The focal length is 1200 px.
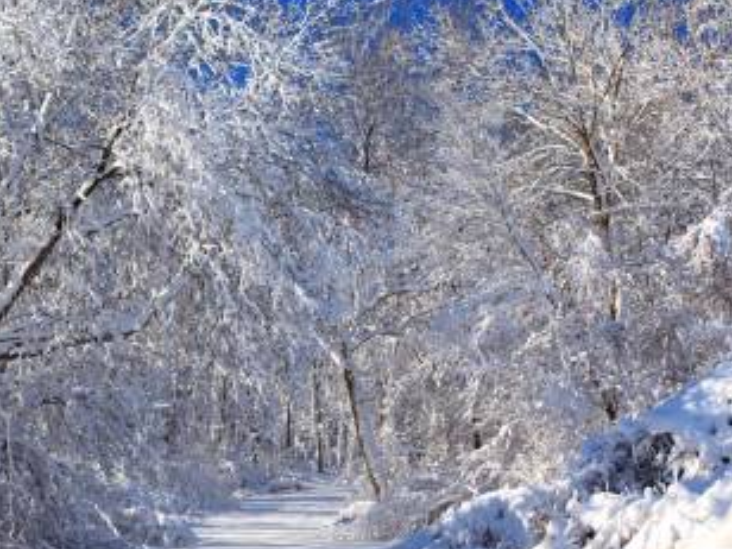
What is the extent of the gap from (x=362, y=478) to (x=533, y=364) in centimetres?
639

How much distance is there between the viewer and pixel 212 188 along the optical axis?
10.1 meters

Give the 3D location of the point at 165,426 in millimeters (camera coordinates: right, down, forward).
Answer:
(-2128, 1611, 12584)

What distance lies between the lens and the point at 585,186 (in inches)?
653

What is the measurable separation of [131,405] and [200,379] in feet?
2.42

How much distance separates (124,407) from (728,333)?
6.21 meters

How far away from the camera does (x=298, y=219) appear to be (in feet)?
37.6

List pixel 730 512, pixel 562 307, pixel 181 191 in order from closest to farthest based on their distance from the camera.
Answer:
pixel 730 512, pixel 181 191, pixel 562 307

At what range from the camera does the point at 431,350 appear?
1562 centimetres

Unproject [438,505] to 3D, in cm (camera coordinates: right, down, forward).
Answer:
(89, 285, 1482)

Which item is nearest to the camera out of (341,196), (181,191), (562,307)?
(181,191)

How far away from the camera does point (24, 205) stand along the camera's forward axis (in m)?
11.1

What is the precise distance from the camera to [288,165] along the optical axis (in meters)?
11.5

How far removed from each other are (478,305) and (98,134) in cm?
589

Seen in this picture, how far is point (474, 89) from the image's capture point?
16715 millimetres

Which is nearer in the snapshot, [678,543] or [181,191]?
[678,543]

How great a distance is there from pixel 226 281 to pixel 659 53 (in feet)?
25.9

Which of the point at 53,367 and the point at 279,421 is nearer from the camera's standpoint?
the point at 53,367

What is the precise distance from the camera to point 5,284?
11.3m

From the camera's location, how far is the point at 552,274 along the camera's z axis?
14968 millimetres

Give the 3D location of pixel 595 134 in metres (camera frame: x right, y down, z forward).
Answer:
(2.98, -1.82, 15.85)

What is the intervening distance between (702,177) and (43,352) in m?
8.71

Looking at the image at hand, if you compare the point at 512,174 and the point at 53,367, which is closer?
the point at 53,367
